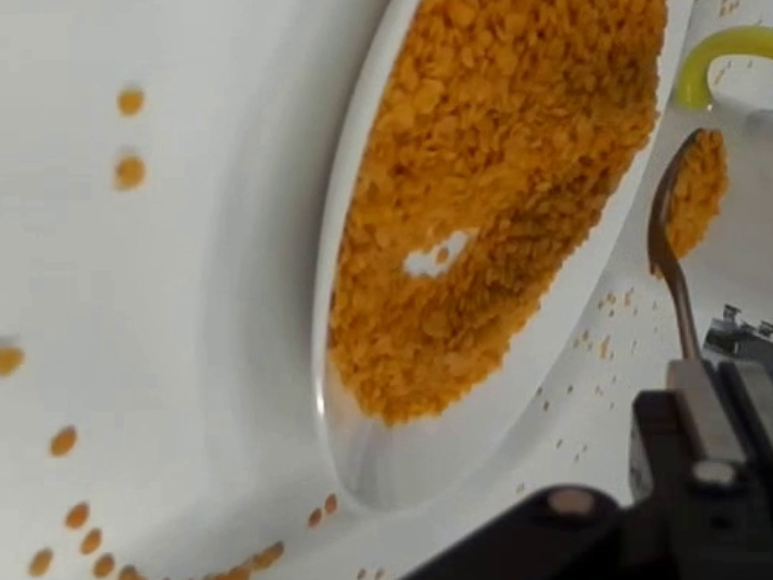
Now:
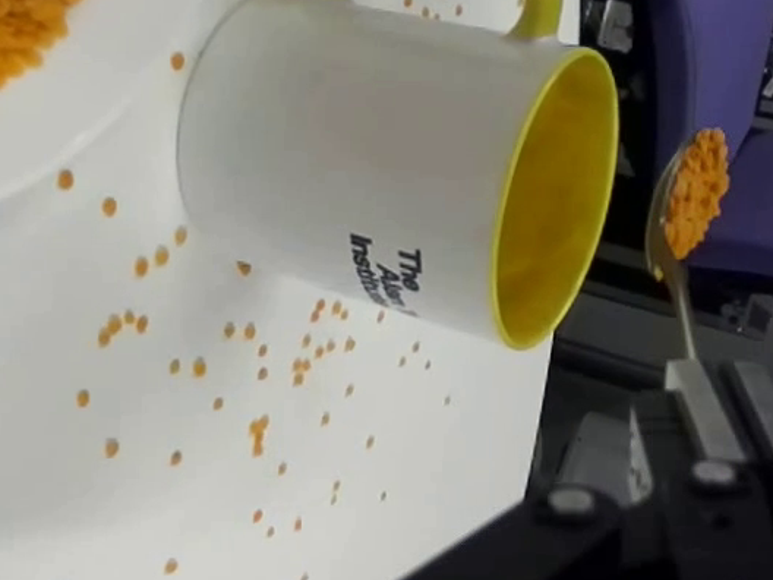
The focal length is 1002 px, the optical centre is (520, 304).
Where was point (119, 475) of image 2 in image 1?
[549, 413]
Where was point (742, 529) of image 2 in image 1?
on the gripper
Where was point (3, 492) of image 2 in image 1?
[509, 455]
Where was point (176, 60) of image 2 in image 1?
hidden
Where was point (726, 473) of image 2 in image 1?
on the gripper
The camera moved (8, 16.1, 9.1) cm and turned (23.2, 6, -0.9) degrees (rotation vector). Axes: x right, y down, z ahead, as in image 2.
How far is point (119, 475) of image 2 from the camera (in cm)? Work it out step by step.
In image 1: (549, 413)
Lens distortion: small
Without the rotation = (549, 413) rotated by (-23.2, -6, 0.9) degrees = (434, 870)
Disparity in y = 870 − 475 = 395 px
Pixels from centre = 870 − 304 = 566 px
Depth = (focal length × move down − pixels from centre × move ahead) ÷ disparity = (1002 × 16.1 − 566 × 9.1) ÷ 395 = (16132.2 − 5150.6) ÷ 395 = 10981.6 ÷ 395 = 27.8 cm
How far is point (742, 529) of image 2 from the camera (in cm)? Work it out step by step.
In image 1: it moves with the camera, so can't triangulate
Estimated depth ≈ 11.0 cm
